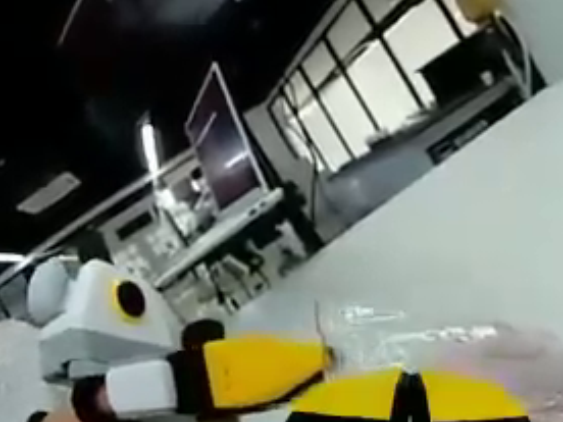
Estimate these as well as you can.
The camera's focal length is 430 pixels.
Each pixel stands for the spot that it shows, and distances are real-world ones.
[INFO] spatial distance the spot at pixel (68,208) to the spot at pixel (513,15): 217 in
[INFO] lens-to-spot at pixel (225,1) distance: 25 in
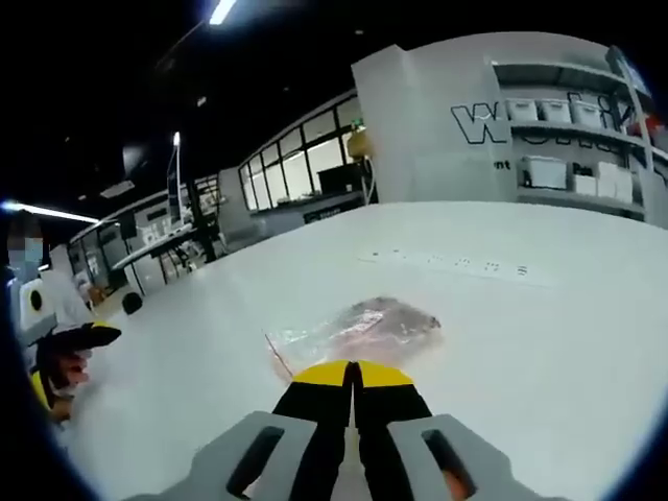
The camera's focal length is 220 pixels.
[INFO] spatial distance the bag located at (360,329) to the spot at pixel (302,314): 3 in
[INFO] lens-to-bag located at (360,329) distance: 7 in
